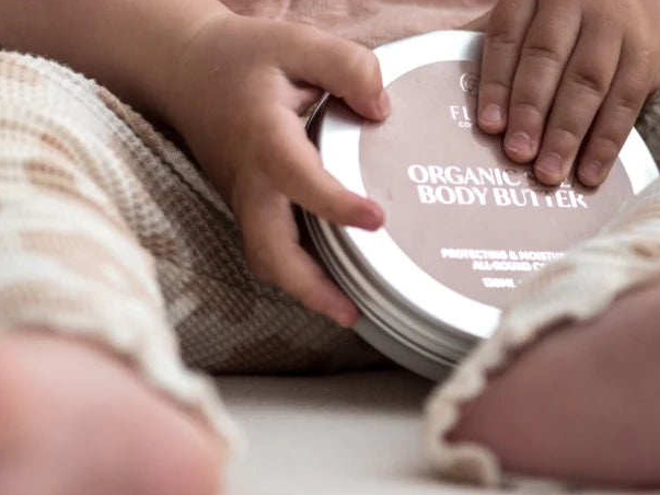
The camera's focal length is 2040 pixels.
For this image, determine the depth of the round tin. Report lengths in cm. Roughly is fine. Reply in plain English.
In this image, the depth of the round tin is roughly 49 centimeters.
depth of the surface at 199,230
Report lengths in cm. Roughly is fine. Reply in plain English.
The distance between the camera and the surface at 199,230 comes out to 51 centimeters.
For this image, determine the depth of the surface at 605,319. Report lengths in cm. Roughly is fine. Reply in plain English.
From where the picture was taken, the surface at 605,319 is about 39 centimeters away.
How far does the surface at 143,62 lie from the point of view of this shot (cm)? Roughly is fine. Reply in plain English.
Relative to the camera, the surface at 143,62 sits at a depth of 54 centimeters.
